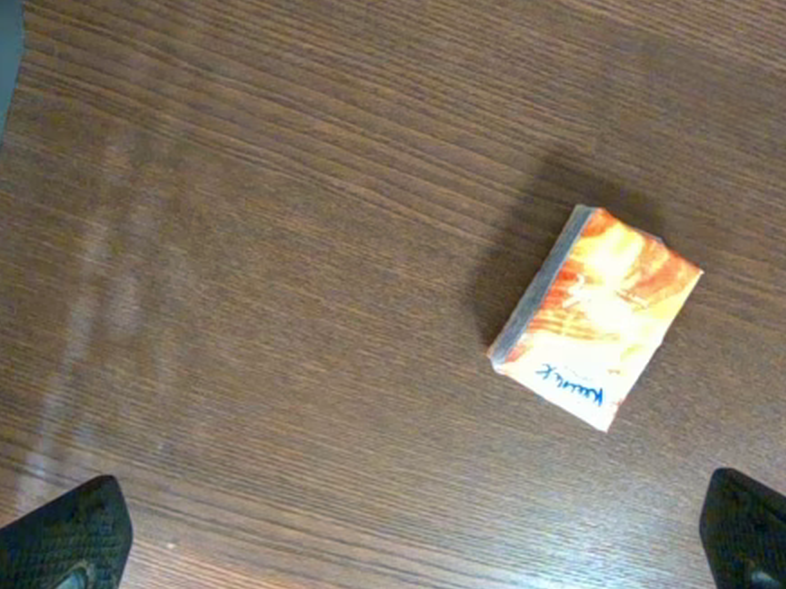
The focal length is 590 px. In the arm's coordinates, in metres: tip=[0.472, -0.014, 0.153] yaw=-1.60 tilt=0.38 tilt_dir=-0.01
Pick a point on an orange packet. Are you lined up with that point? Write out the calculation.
Orange packet: pixel (604, 298)
Spot straight below the gripper: (419, 348)
Offset right in the image: about 0.069 m
Offset up in the image: about 0.026 m
Image right, in the arm's axes = (cos(yaw), sin(yaw)) = (cos(-1.60), sin(-1.60)) = (-0.029, -1.000)
Image up, in the arm's axes = (-sin(yaw), cos(yaw)) = (1.000, -0.029)
Move = offset right * image right + offset up * image up = 0.069 * (-0.029, -1.000) + 0.026 * (1.000, -0.029) = (0.024, -0.070) m
New position = tip + move = (0.472, -0.014) + (0.024, -0.070) = (0.496, -0.084) m
Length of the move = sqrt(0.024^2 + (-0.070)^2) = 0.074 m
Lined up (within 0.02 m)? 0.074 >= 0.02, so no
